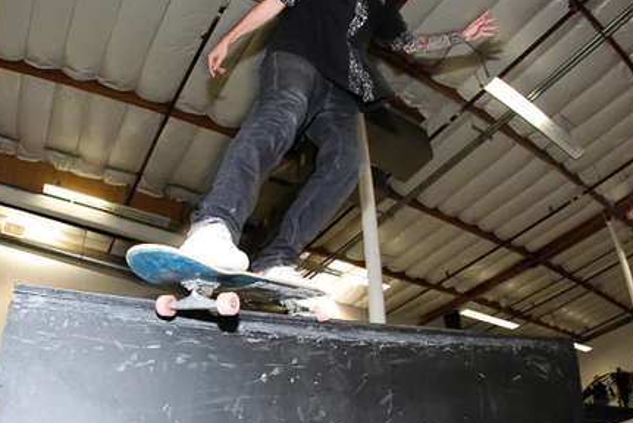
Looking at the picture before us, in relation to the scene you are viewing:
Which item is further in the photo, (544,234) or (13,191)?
(544,234)

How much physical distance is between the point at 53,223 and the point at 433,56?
6351 mm

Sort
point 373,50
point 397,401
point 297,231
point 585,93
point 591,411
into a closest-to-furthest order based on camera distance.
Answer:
point 397,401 < point 297,231 < point 591,411 < point 373,50 < point 585,93

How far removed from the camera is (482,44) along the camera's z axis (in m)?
5.67

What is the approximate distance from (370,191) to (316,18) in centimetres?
248

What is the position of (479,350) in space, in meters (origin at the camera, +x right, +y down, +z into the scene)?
(0.62, 0.54, 1.96)

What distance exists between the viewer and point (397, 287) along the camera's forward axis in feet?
33.7

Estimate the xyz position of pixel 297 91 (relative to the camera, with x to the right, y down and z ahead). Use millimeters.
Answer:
(-86, -474, 2064)

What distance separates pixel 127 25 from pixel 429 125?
3.63 metres

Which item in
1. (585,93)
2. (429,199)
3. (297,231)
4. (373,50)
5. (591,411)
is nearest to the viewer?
(297,231)

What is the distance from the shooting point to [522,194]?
792 cm

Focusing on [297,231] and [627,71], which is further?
[627,71]

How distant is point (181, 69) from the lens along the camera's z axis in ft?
18.1

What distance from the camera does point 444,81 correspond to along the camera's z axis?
599cm

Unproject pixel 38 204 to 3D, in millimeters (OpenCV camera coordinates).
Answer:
(-3876, -89, 6651)

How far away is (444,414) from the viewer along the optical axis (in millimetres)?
1781

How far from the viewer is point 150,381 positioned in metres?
1.38

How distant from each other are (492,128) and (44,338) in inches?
241

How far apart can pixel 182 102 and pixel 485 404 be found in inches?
195

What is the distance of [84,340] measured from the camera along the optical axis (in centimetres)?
137

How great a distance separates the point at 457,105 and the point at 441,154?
930 millimetres

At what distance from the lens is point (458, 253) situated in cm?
933

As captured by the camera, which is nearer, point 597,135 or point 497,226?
point 597,135
